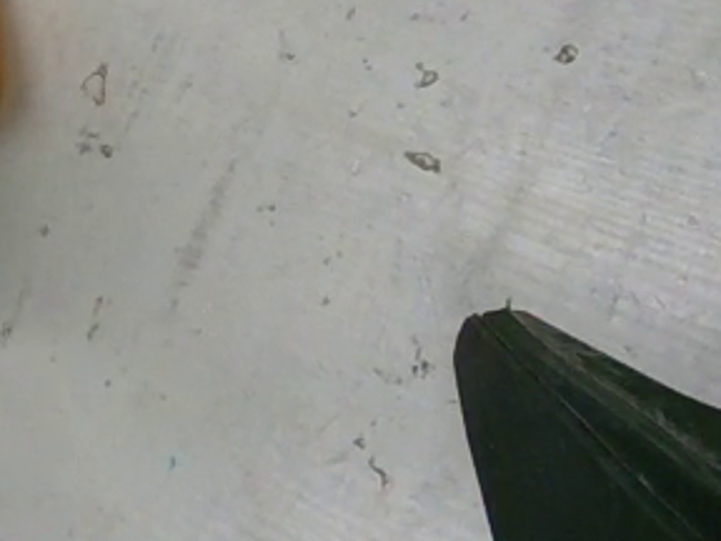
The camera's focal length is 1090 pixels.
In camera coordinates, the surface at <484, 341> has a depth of 0.150m.
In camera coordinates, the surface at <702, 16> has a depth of 0.271m.
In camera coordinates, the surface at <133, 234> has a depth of 0.332m.
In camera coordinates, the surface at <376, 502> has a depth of 0.283m.
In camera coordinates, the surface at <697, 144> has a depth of 0.266m.
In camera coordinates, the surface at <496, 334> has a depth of 0.145m.
